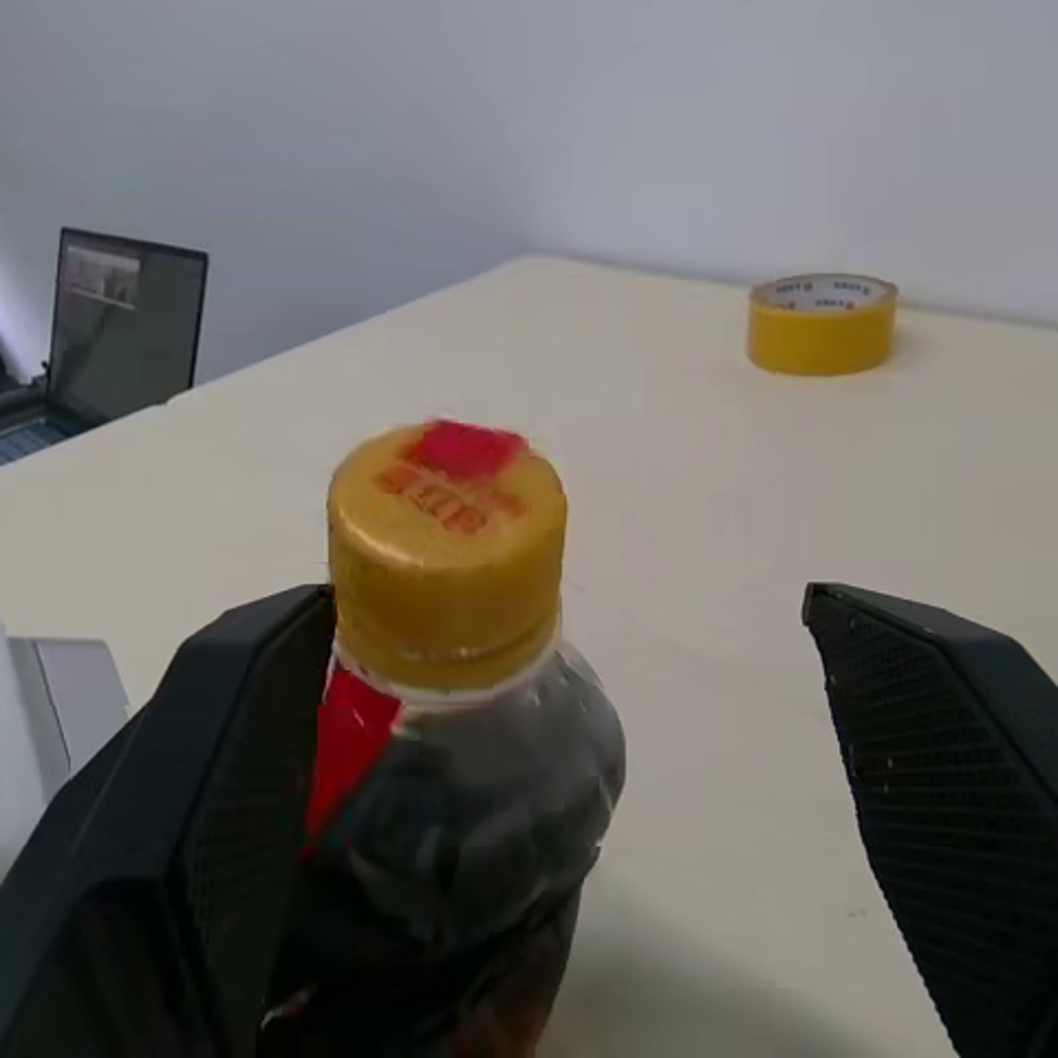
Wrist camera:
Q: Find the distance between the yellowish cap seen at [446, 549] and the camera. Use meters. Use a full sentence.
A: In camera coordinates, the yellowish cap seen at [446, 549] has a depth of 0.092 m.
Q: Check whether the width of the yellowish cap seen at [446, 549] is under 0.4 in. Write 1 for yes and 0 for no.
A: 0
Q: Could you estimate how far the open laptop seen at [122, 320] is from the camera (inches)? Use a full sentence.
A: Looking through the camera, the open laptop seen at [122, 320] is about 36.3 in away.
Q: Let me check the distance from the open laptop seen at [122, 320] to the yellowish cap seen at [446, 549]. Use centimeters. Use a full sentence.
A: As the crow flies, the open laptop seen at [122, 320] to the yellowish cap seen at [446, 549] is 94.1 cm.
